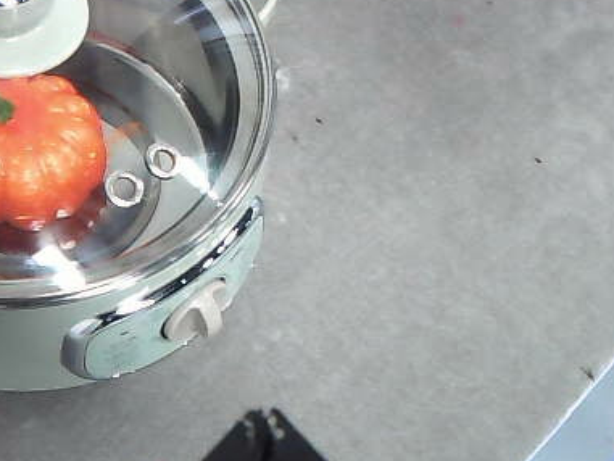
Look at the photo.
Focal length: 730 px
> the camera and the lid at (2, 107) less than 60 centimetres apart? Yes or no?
yes
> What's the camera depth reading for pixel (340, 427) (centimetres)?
~42.8 centimetres
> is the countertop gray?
yes, it's gray
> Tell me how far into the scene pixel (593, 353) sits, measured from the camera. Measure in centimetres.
~48.6 centimetres
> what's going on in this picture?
a pale green cooker with a clear glass lid sits on a gray surface with an orange pumpkin-like item inside, and dark gripper tips show at the bottom edge.
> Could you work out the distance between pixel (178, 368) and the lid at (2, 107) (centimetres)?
~17.7 centimetres
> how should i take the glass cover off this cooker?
lift it by the top knob
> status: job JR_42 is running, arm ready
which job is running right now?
the job running now is JR_42.
